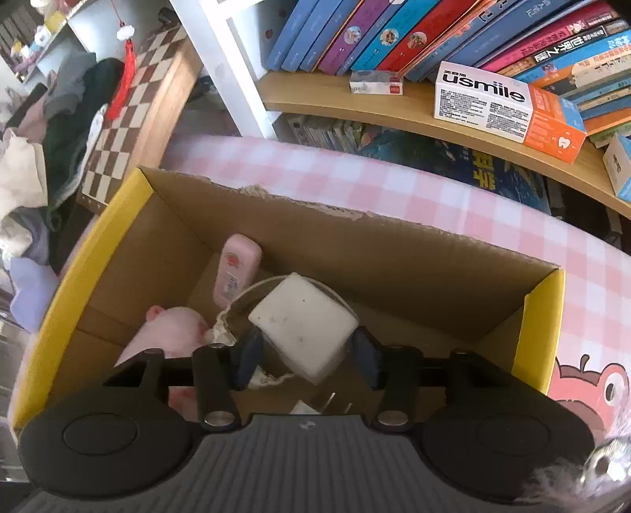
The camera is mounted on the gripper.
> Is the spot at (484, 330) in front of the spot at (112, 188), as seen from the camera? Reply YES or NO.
YES
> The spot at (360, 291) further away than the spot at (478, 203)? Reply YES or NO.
NO
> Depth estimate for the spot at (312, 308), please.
144 millimeters
